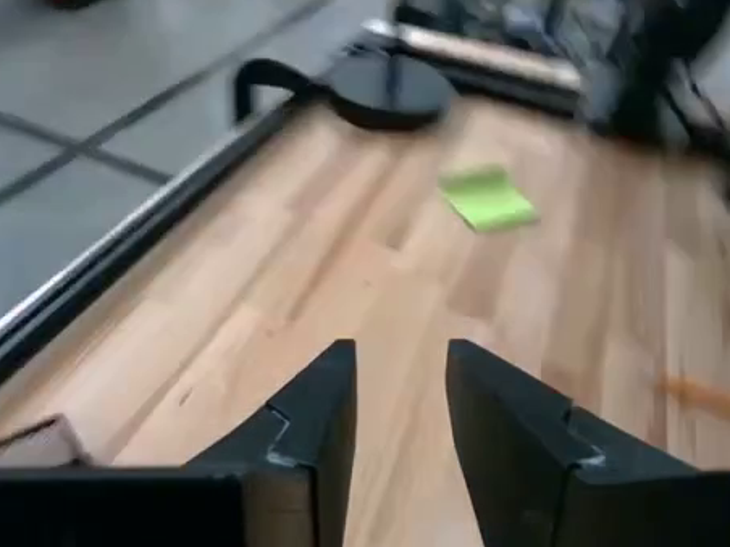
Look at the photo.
In this image, the depth of pixel (312,465) is roughly 5.8 cm.
The camera is separated from pixel (52,12) by 307.2 cm.
The vector from pixel (104,331) to pixel (606,199) has a length of 49.5 cm.
The offset in depth of pixel (60,191) relative to pixel (393,139) is 130.1 cm.
In this image, the depth of pixel (104,331) is roughly 37.8 cm.
The distance between the lens and pixel (606,199) is 55.5 cm.
The depth of pixel (562,512) is 6.0 cm.
